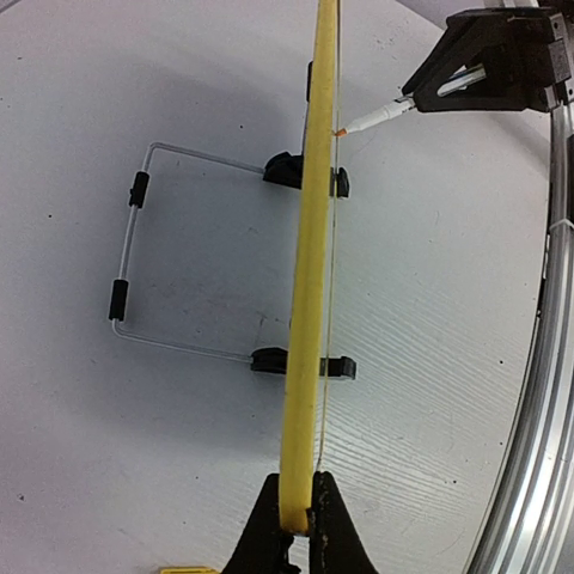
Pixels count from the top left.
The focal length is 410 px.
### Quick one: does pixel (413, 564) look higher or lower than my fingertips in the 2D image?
lower

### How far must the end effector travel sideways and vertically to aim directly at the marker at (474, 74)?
right by 109 mm, up by 110 mm

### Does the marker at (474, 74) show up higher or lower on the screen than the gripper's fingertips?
higher

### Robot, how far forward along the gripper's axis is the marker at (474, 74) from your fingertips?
196 mm

